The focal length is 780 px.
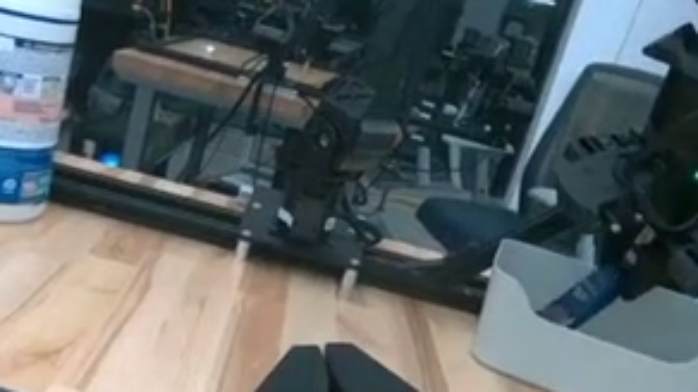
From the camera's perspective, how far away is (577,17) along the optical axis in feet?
14.908

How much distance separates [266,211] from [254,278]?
105mm

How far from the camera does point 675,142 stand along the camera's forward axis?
0.582 m

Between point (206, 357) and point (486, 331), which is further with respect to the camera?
point (486, 331)

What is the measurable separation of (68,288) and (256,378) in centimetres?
16.9

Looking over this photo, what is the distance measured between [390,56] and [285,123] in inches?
51.57

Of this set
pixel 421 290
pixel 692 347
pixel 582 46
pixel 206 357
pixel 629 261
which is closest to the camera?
pixel 206 357

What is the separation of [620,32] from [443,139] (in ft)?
6.658

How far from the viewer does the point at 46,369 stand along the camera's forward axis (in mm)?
452

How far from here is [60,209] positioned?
2.412 feet

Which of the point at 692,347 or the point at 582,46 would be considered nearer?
the point at 692,347

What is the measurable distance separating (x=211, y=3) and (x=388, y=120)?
4.039 meters

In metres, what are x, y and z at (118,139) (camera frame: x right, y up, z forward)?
(-0.829, 0.201, 2.713)

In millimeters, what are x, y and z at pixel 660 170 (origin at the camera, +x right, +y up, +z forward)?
(223, 17, 591)

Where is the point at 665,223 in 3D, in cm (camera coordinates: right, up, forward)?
(23.0, -2.1, 59.9)

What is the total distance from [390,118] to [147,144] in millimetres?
1569

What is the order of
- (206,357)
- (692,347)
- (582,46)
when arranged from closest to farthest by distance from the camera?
(206,357), (692,347), (582,46)

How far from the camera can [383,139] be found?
0.730 metres

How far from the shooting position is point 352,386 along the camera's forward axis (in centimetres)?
9.0

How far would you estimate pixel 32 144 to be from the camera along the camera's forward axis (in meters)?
0.649

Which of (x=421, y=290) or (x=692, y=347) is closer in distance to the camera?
(x=692, y=347)

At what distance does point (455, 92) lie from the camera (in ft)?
9.507

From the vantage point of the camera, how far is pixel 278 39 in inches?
79.89
